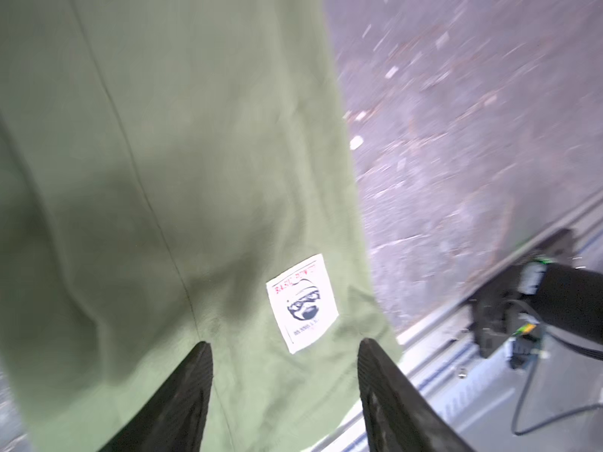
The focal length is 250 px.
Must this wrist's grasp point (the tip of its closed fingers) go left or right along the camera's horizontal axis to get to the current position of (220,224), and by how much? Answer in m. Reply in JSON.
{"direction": "left", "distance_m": 0.038}

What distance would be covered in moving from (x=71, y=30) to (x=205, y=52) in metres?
0.05

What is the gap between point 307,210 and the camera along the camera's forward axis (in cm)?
16.2

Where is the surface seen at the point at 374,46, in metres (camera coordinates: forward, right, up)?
(0.174, 0.050, 0.116)

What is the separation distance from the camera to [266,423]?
146mm

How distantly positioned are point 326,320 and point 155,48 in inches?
6.74

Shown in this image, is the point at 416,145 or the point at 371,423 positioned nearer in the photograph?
the point at 371,423

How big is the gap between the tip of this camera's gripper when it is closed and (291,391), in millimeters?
72

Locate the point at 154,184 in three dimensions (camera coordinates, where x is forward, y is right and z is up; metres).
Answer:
(0.119, -0.073, 0.019)

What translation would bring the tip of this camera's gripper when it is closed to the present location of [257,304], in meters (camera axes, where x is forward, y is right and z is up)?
(0.053, -0.019, 0.005)

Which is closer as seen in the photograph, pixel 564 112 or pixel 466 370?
pixel 466 370

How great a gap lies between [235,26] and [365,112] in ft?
0.32

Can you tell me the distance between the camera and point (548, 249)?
31.3 cm

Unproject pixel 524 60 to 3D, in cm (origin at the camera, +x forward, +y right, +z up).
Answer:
(26.2, 22.2, 15.6)

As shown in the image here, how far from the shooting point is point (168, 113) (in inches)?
4.62

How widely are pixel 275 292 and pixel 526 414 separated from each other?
0.42 meters

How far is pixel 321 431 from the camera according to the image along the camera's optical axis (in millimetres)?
159

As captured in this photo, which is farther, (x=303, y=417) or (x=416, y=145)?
(x=416, y=145)

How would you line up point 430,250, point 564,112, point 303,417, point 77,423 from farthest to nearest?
point 564,112, point 430,250, point 303,417, point 77,423

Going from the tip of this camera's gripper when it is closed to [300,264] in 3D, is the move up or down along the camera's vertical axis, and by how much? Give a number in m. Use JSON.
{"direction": "up", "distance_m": 0.025}

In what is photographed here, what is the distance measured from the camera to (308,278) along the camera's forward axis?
6.57 inches

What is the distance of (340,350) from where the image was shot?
0.17 meters

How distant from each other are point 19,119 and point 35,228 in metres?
0.04

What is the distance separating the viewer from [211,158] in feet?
0.42

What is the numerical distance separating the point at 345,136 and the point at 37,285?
0.590ft

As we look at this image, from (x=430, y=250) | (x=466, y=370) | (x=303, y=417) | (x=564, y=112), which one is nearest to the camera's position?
(x=303, y=417)

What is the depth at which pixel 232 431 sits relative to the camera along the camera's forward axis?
139 mm
